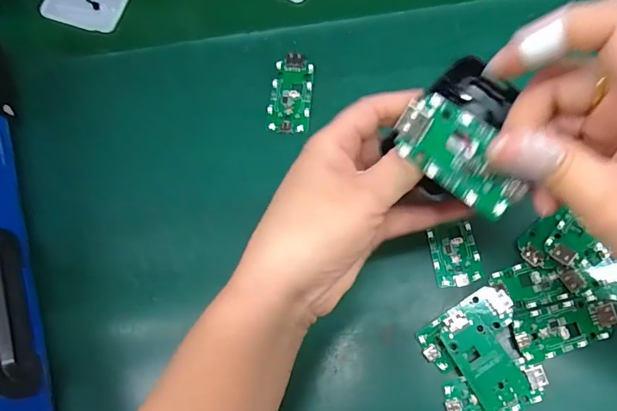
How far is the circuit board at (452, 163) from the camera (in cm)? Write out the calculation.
Endpoints: (403, 112), (522, 197)
True size ≈ 6.5 cm
Apparent size = √((522 − 403)² + (197 − 112)²) = 146 px
Focal length ≈ 430 px
Distance = focal length × true size ÷ apparent size = 430 × 6.5 ÷ 146 = 19.1 cm
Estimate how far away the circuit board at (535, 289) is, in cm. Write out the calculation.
Endpoints: (489, 281), (581, 298)
True size ≈ 6.2 cm
Apparent size = √((581 − 489)² + (298 − 281)²) = 94 px
Distance = focal length × true size ÷ apparent size = 430 × 6.2 ÷ 94 = 28.4 cm
